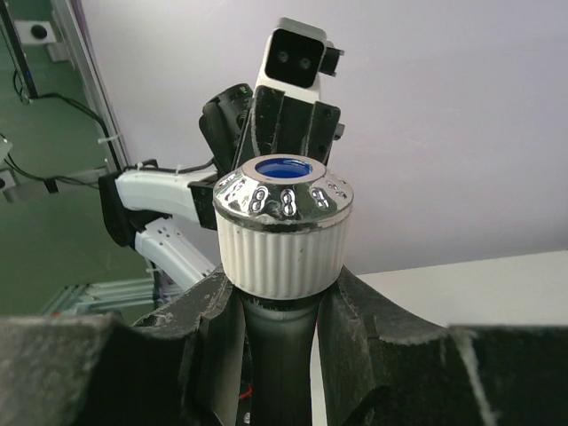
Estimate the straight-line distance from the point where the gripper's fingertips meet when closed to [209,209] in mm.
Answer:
271

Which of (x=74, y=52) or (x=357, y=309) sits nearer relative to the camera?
(x=357, y=309)

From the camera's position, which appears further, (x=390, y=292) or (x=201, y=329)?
(x=390, y=292)

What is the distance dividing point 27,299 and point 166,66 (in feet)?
2.415

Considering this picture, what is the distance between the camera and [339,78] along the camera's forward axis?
0.671m

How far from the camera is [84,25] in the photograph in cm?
62.6

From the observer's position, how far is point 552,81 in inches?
26.34

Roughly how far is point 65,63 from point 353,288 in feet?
2.490

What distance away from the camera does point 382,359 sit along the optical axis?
49 mm

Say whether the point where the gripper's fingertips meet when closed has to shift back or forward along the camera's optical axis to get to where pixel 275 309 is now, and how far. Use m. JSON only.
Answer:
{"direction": "back", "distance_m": 0.049}

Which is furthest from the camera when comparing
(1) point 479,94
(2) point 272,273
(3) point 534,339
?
(1) point 479,94

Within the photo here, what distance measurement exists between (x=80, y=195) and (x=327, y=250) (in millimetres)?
868

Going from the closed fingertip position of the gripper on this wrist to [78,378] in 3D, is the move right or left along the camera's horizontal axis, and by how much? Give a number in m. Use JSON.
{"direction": "left", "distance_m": 0.017}

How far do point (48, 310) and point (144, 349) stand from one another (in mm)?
1021

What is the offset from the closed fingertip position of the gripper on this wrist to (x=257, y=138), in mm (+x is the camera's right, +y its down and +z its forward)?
(-18, -68, 89)

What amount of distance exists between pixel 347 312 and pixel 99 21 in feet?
2.470

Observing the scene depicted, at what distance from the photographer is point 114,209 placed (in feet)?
1.707

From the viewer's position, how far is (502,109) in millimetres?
694

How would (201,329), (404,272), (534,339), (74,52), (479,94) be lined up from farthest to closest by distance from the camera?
(404,272), (479,94), (74,52), (201,329), (534,339)

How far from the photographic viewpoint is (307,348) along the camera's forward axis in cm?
11.1

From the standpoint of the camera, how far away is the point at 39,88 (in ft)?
2.173

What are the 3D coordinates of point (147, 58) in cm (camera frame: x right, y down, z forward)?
(-26.5, -29.5, 65.5)

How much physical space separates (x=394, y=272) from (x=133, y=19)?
728 millimetres

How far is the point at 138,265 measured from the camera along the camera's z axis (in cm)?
88.5

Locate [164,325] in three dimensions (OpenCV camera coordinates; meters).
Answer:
(-0.025, 0.023, 0.070)

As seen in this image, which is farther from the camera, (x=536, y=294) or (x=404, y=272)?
(x=404, y=272)

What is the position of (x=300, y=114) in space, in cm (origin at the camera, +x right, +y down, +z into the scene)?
(1.0, -7.5, 26.7)
